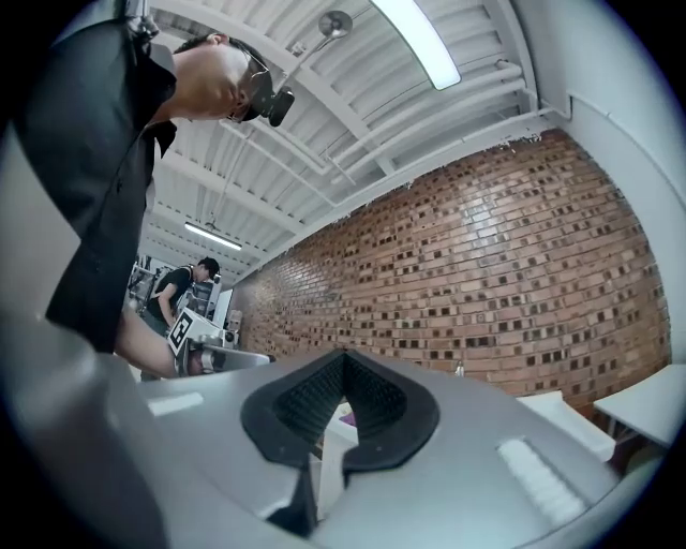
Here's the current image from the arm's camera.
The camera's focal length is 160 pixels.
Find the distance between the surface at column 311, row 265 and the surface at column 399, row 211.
The Euclidean distance from the surface at column 311, row 265 to the surface at column 399, row 211 measures 1.17 m.
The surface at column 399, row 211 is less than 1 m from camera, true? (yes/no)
No.
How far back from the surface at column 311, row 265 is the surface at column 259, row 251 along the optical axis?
How much farther the surface at column 259, row 251 is than the surface at column 311, row 265 from the camera: 1.61 m.
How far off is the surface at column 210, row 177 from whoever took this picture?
The z-distance from the camera to the surface at column 210, row 177 is 1.64 m.
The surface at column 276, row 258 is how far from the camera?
From the viewpoint of this photo, the surface at column 276, row 258 is 2.92 m away.
